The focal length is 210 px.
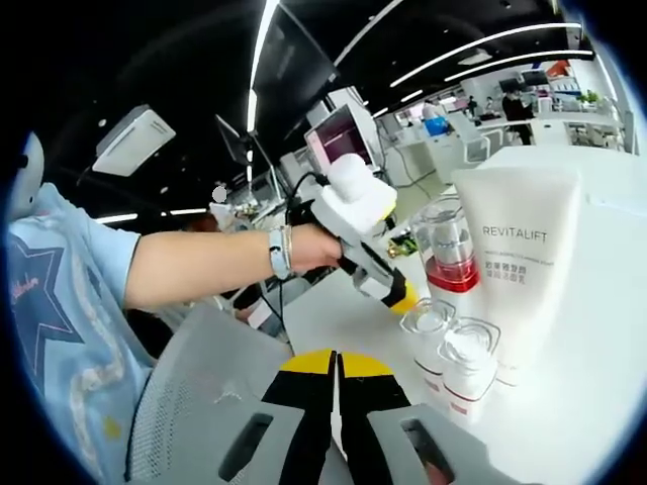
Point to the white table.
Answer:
(596, 403)

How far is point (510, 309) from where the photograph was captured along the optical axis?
8.1 centimetres

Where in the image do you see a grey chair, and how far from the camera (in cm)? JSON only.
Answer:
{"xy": [201, 403], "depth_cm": 15.0}

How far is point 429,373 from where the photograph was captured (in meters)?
0.117

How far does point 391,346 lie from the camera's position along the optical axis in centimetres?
24.0

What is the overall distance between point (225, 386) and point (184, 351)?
6.5 centimetres

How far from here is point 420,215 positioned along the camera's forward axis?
0.121 meters

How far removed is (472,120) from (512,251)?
2.784m

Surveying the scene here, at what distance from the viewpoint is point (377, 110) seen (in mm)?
3940

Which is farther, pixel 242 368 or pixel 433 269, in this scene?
pixel 242 368

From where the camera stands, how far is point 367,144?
1.977ft

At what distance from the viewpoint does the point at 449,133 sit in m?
2.098

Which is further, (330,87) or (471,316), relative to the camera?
(330,87)

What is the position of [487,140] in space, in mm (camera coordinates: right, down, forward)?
(1432, -1069, 1452)

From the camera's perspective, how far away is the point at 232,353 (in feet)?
0.781

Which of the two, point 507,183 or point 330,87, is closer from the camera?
point 507,183

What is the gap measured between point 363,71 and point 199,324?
441.6cm

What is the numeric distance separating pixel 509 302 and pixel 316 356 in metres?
0.099

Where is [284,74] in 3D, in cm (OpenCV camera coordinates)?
(-18.3, -62.1, 53.1)

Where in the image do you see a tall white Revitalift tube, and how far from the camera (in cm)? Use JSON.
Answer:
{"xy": [521, 264], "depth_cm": 6.9}
